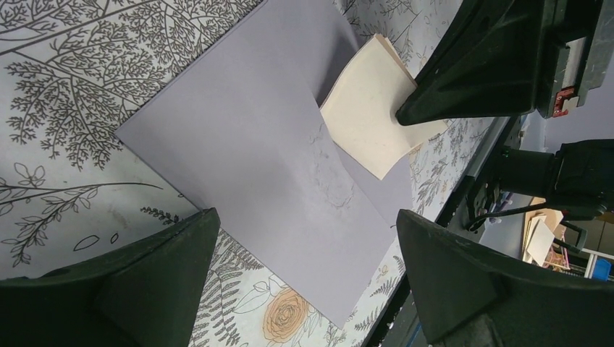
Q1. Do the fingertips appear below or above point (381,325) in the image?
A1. above

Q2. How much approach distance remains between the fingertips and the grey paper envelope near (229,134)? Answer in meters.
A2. about 0.032 m

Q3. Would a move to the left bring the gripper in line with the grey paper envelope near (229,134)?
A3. yes

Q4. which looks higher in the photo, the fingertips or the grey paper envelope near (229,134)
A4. the grey paper envelope near (229,134)

